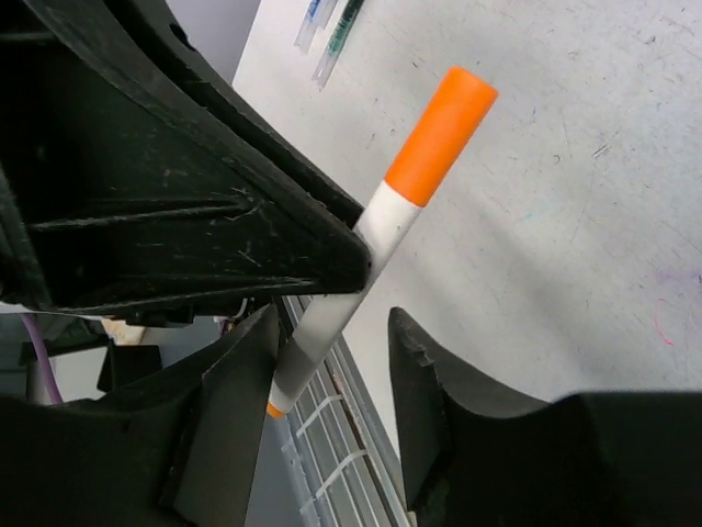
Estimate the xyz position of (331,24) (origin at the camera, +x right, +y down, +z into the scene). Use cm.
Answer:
(-1.7, -21.3, 37.0)

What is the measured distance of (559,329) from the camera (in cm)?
19.5

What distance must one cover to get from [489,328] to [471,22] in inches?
6.94

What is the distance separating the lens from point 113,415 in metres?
0.048

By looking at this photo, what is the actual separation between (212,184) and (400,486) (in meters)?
0.249

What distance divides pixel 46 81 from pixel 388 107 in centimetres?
23.9

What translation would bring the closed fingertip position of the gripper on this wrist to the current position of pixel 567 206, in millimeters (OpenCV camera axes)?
(105, -45, 46)

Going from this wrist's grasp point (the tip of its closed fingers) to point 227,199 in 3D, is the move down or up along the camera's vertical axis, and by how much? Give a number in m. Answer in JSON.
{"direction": "up", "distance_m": 0.034}

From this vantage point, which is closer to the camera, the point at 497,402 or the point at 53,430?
the point at 53,430

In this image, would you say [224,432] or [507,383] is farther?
[507,383]

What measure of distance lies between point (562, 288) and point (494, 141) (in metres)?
0.087

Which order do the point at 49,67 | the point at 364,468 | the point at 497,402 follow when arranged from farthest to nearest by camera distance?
the point at 364,468
the point at 49,67
the point at 497,402

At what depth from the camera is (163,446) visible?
0.199 ft

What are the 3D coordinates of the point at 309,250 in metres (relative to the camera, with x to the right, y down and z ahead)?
(-0.010, -0.005, 0.108)

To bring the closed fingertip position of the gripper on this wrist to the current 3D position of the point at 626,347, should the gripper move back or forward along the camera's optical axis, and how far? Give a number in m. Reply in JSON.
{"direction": "forward", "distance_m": 0.023}

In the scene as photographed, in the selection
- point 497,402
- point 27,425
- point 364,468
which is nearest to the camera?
point 27,425

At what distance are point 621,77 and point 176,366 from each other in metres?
0.204

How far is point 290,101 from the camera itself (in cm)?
42.5

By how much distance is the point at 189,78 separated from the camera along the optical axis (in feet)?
0.353

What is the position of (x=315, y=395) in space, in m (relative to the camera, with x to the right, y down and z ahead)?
(-0.030, 0.106, 0.361)

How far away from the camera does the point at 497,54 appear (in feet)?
0.760

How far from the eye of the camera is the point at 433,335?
0.839 feet

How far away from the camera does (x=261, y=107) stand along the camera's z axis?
18.91 inches

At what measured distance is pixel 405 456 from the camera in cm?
11.2

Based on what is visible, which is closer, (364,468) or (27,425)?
(27,425)

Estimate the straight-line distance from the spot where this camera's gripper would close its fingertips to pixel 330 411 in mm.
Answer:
217

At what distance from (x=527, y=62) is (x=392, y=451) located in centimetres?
24.8
